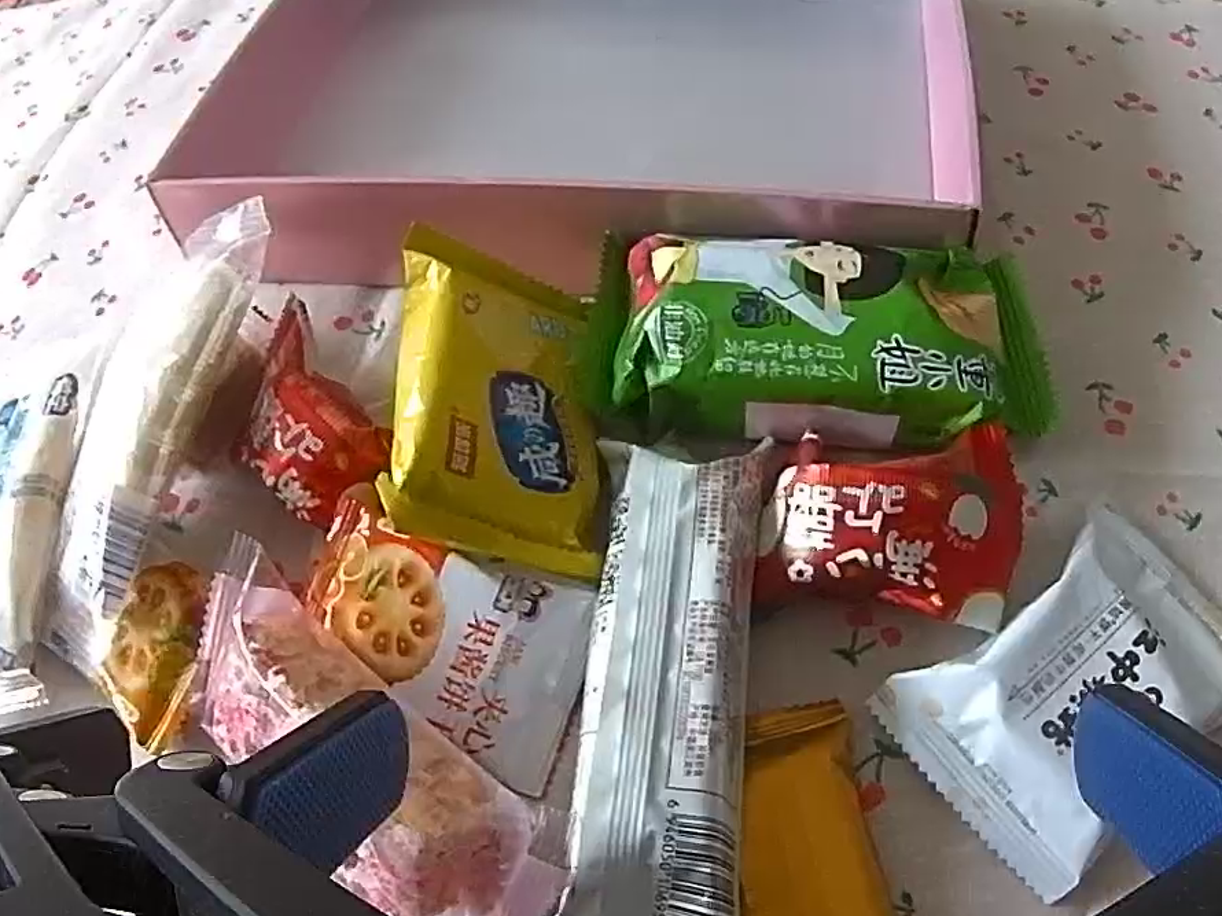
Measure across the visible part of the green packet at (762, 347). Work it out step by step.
Actual size ≈ 12.1 cm
Edge pixels: (581, 342), (1047, 357)
Apparent size = √((1047 - 581)² + (357 - 342)²) = 466 px
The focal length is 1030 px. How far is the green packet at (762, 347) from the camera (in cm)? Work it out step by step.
Depth = focal length × actual size / apparent size = 1030 × 12.1 / 466 = 26.7 cm
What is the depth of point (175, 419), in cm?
23.4
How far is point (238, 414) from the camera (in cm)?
26.9
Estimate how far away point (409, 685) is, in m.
0.225
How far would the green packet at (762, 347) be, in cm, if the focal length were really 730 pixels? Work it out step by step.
Depth = focal length × actual size / apparent size = 730 × 12.1 / 466 = 19.0 cm
